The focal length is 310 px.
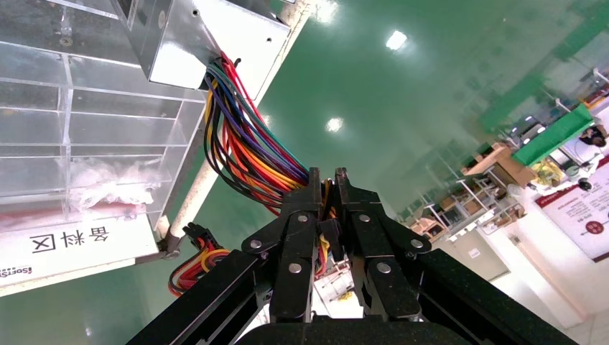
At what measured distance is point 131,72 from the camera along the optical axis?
332mm

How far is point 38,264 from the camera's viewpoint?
0.375 m

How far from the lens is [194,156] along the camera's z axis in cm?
44.5

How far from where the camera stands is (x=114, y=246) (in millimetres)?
440

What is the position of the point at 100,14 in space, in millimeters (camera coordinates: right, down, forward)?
(-181, -142, 273)

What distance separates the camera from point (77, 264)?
40.1 centimetres

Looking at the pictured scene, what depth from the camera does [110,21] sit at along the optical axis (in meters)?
0.284

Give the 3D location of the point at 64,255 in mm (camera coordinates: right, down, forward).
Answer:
(-309, 102, 397)

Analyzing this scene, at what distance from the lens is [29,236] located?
387 mm

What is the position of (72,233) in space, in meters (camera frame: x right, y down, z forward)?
(-0.315, 0.078, 0.416)

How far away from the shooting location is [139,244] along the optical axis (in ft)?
1.513

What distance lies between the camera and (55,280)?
0.448m
